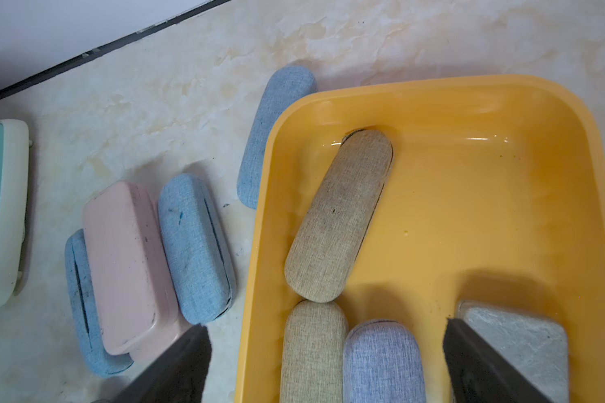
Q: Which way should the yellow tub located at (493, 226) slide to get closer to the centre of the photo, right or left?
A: Left.
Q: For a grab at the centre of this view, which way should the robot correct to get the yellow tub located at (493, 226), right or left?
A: Right.
